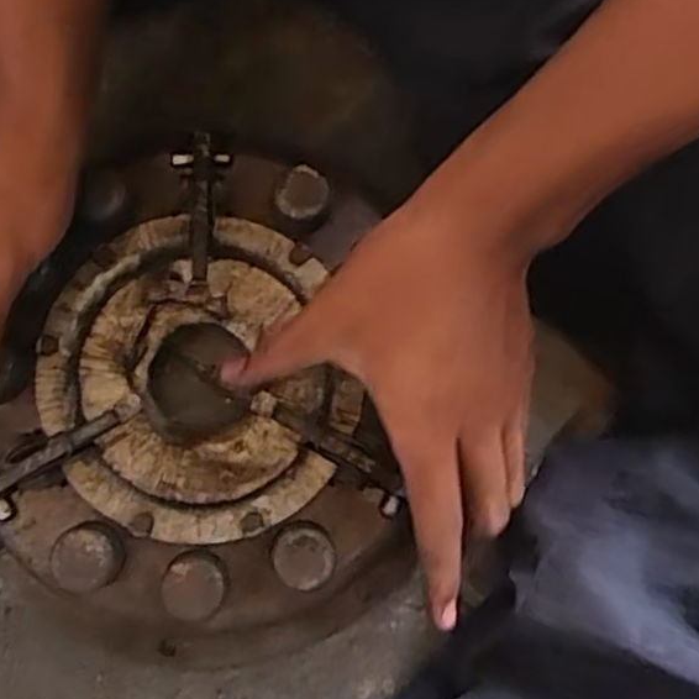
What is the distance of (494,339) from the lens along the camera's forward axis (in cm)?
35.4

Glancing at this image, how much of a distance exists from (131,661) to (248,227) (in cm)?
21.7

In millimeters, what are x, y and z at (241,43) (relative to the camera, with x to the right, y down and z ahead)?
(-61, -172, 466)

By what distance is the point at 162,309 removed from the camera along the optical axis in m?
0.412

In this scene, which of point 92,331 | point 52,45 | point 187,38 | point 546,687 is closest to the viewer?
point 52,45

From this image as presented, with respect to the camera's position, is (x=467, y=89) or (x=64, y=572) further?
(x=467, y=89)

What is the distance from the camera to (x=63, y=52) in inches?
12.93

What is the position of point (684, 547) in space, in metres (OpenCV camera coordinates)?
(0.136, 0.080, 0.361)

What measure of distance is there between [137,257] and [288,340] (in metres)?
0.089

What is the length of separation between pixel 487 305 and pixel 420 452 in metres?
0.065

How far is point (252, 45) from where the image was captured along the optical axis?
1.531 feet

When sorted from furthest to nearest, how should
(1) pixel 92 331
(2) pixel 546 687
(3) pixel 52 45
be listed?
(1) pixel 92 331, (2) pixel 546 687, (3) pixel 52 45

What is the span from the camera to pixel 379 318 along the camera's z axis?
34.5cm

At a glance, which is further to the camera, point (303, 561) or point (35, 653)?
point (35, 653)

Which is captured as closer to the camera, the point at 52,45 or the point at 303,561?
the point at 52,45

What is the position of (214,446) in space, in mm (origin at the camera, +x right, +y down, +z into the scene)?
(-66, 47, 406)

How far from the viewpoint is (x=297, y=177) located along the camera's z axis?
1.291ft

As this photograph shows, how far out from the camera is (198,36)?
1.520ft

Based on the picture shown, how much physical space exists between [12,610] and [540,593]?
0.249m

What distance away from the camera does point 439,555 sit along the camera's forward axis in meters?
0.348

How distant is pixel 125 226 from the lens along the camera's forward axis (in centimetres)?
39.7

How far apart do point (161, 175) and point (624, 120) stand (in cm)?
21.2

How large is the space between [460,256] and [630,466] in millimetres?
125
